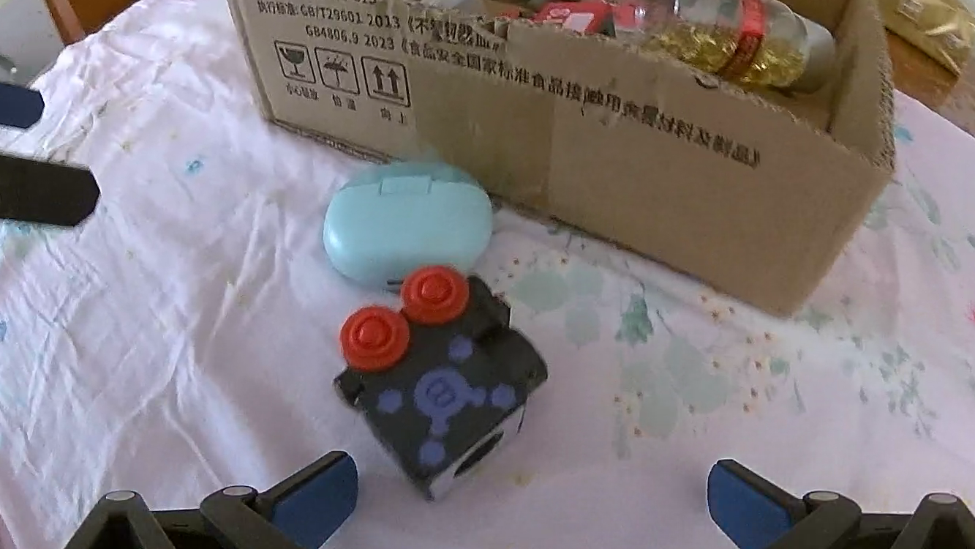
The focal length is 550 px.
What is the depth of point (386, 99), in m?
0.18
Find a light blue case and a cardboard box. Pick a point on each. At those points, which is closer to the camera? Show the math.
Light blue case: pixel (406, 230), depth ~ 16.8 cm
Cardboard box: pixel (699, 175), depth ~ 14.7 cm
Comparison: 14.7 < 16.8
Closer: cardboard box
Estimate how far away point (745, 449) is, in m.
0.16
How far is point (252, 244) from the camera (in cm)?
18.8
